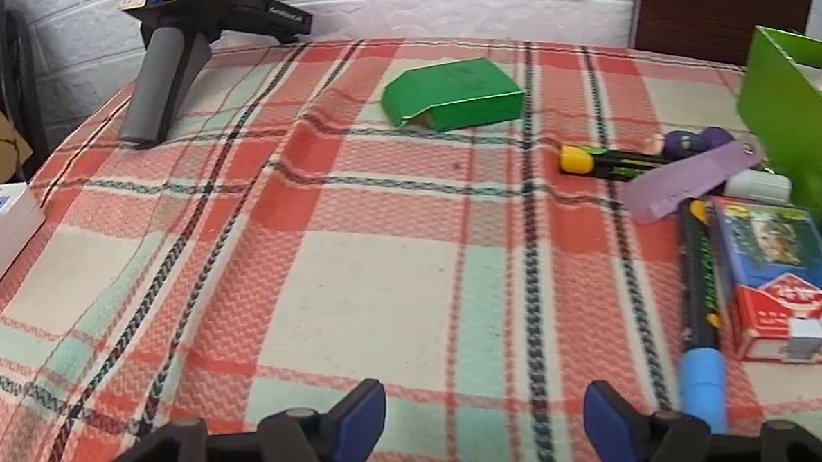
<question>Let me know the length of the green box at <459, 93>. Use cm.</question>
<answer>approx. 8.6 cm</answer>
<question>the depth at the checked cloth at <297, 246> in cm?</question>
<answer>approx. 23.5 cm</answer>
